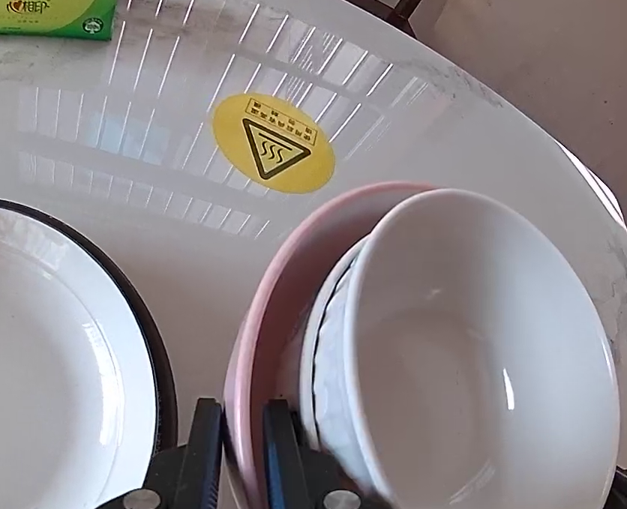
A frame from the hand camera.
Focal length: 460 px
the round yellow hot-surface sticker at column 272, row 145 depth beyond the point at column 529, row 465 = 19.1cm.
depth reading for the point at column 580, row 386 = 14.6cm.
the plain white bowl at column 467, row 370 distance from viewpoint = 16.5cm.
estimated depth of the point at column 136, row 22 = 33.5cm.
more remote of the pink plate at column 250, row 362 and the point at column 428, row 333 = The point at column 428, row 333.
more distant of the point at column 238, row 309 / the point at column 266, row 339 = The point at column 238, row 309.
